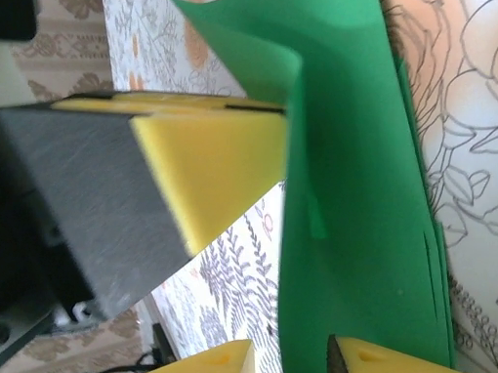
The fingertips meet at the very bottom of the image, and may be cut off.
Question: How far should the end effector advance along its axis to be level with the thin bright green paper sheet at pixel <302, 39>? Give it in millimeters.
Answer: About 53 millimeters, forward only.

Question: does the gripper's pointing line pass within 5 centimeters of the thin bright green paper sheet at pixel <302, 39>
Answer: No

